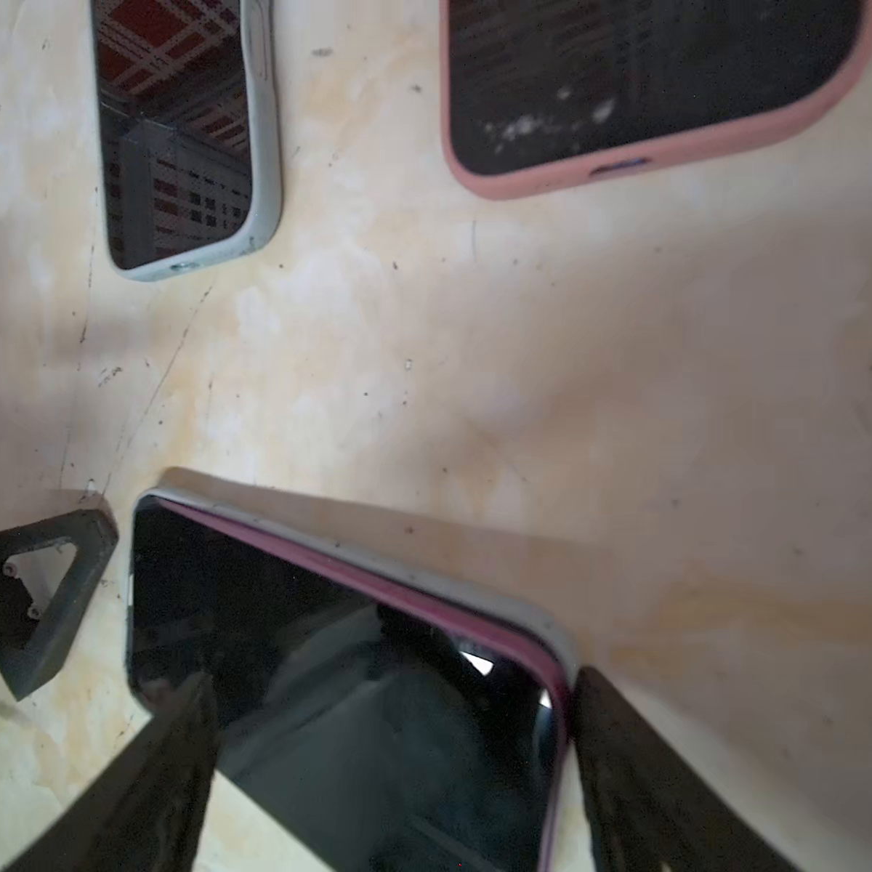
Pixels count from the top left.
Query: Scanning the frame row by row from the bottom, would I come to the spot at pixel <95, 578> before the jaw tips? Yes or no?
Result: No.
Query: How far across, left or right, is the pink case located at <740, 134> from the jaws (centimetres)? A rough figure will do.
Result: 6cm right.
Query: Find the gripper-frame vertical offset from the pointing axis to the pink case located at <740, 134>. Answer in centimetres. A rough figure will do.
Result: Shift 9cm up.
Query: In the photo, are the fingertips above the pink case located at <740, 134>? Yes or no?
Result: No.
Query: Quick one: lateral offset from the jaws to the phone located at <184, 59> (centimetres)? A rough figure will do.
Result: For the phone located at <184, 59>: 6cm left.
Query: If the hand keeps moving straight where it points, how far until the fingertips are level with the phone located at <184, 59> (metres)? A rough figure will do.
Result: 0.12m more.
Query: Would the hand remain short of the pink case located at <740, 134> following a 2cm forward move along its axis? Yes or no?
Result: yes
